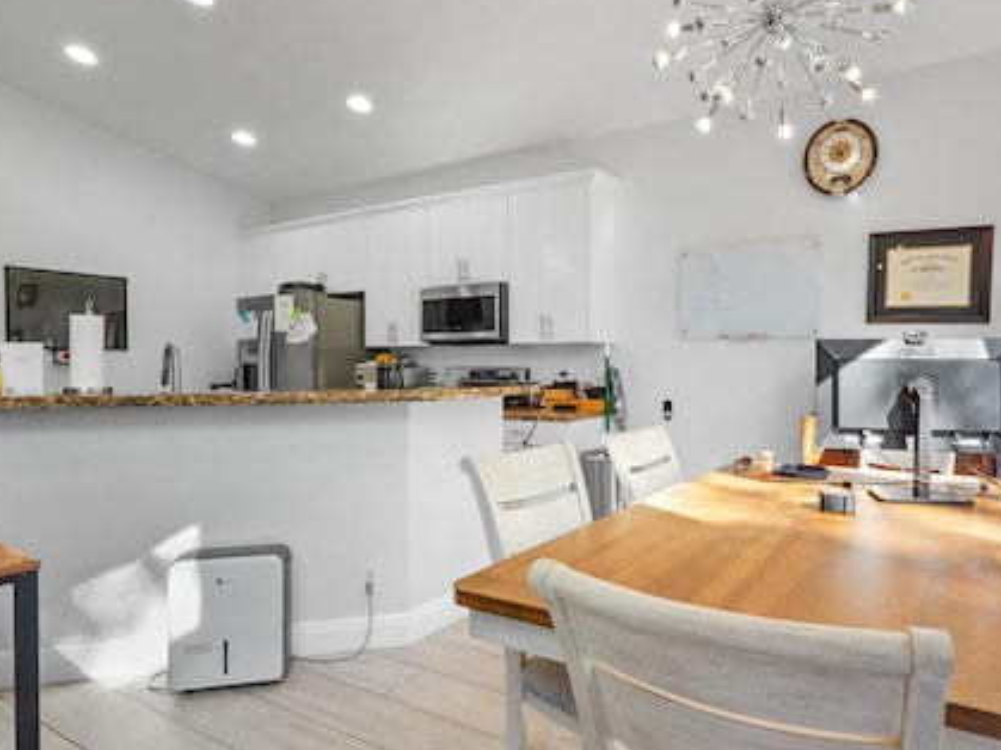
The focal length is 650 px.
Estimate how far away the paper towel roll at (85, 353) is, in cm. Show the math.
Opposite edges: (87, 311), (87, 393)
Physical size ≈ 29.6 cm
Apparent size = 393 − 311 = 82 px
Depth = focal length × physical size / apparent size = 650 × 29.6 / 82 = 234.6 cm
